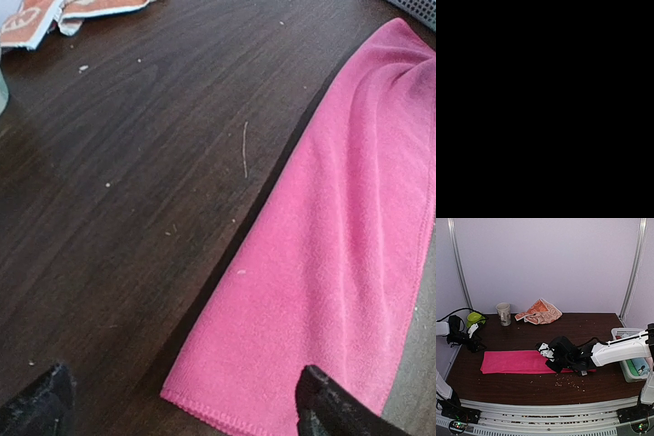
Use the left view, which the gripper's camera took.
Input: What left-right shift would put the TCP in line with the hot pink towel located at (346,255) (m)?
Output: right 0.111m
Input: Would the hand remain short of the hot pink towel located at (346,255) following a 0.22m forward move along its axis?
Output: nope
